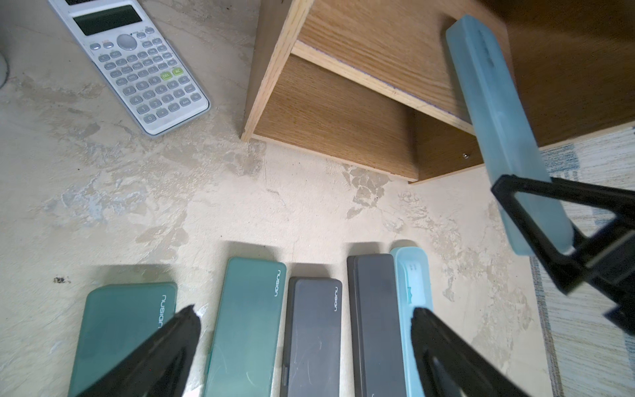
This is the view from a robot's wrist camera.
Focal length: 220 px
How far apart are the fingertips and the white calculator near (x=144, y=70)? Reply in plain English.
From the end effector fingertips to the white calculator near (x=144, y=70) it is 296 millimetres.

